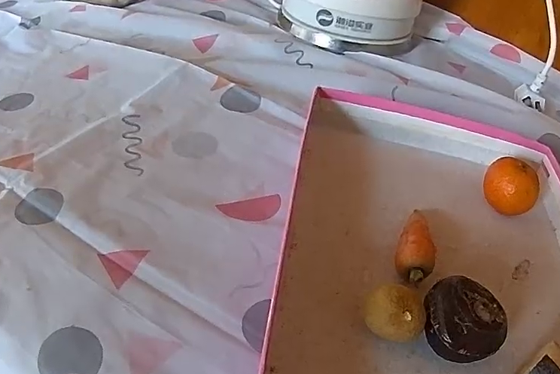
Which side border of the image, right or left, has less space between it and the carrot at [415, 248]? right
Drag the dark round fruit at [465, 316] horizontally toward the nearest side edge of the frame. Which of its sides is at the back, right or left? left
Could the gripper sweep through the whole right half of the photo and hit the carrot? yes
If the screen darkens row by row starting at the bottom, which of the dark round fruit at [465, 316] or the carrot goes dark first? the dark round fruit
